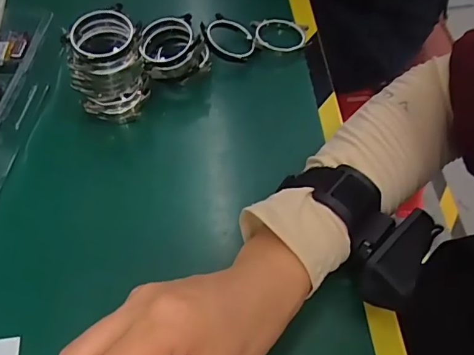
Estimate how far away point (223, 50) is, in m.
0.411
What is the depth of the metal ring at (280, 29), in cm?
43.2
